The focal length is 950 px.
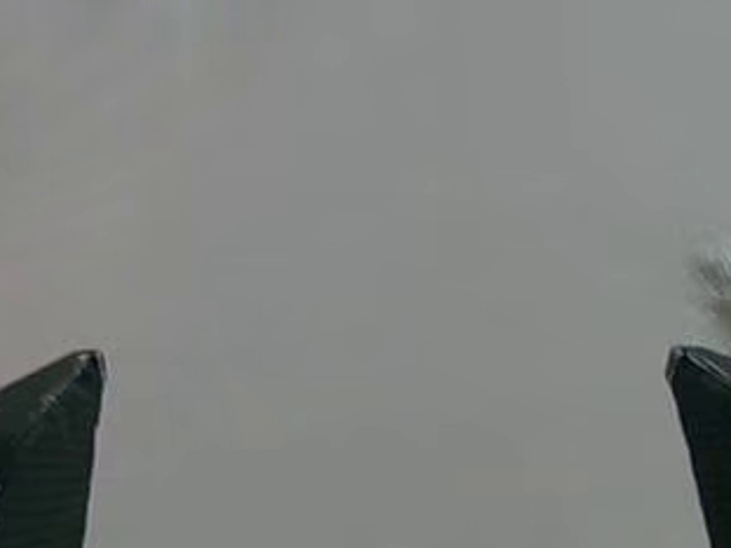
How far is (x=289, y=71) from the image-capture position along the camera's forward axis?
0.33 meters

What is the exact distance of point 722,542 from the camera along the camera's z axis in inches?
4.01

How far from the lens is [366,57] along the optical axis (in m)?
0.33

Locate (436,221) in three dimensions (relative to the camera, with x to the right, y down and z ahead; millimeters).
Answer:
(20, -16, 279)

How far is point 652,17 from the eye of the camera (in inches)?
12.87

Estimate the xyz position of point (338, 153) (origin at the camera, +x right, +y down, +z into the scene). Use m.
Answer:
(-0.009, -0.039, 0.303)

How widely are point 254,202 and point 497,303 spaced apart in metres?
0.08

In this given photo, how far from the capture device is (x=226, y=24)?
13.89 inches

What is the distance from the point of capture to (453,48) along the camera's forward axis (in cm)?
32.8

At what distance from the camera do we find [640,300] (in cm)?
25.3

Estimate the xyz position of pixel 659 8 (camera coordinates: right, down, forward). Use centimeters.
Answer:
(10.0, -9.2, 33.0)

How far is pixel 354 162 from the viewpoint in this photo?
0.30 meters

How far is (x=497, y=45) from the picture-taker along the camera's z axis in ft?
1.07
